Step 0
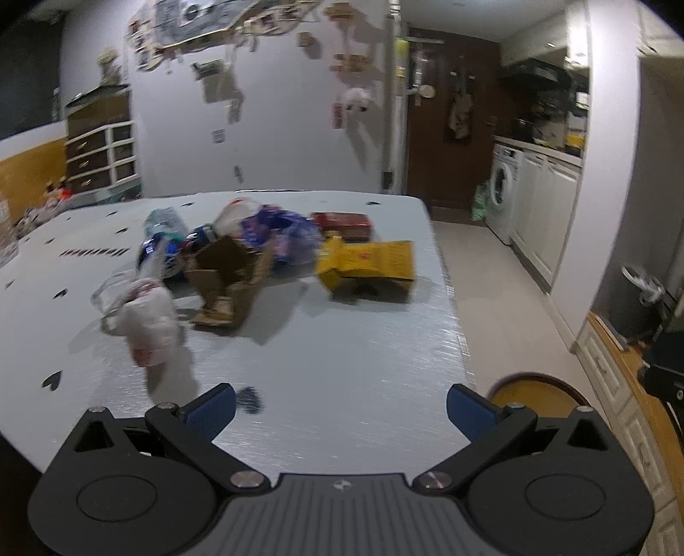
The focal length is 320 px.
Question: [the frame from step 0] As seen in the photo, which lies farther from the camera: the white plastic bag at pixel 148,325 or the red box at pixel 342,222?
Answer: The red box, it's more distant.

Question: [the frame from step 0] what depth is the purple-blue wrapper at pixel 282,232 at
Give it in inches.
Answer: Around 14.5 inches.

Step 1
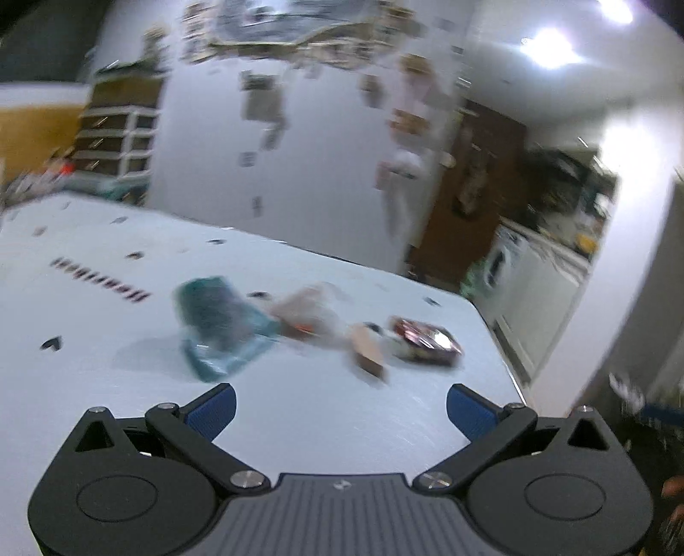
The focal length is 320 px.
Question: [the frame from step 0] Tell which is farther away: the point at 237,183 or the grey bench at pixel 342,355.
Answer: The point at 237,183 lies farther out.

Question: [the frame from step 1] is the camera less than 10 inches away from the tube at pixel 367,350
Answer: no

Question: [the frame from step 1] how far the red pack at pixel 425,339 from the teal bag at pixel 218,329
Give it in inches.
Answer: They're about 9.6 inches apart.

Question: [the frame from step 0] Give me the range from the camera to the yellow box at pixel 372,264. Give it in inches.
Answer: About 12.6 inches from the camera.

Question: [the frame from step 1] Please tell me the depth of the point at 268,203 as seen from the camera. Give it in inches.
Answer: That's 45.3 inches.

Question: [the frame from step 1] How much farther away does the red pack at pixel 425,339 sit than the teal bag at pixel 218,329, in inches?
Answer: Roughly 3.9 inches.

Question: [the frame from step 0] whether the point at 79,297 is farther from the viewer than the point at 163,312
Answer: yes

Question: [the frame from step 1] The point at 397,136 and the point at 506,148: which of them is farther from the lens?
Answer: The farther one is the point at 506,148.

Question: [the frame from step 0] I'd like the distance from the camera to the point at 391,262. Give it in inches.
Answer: Its depth is about 12.7 inches.

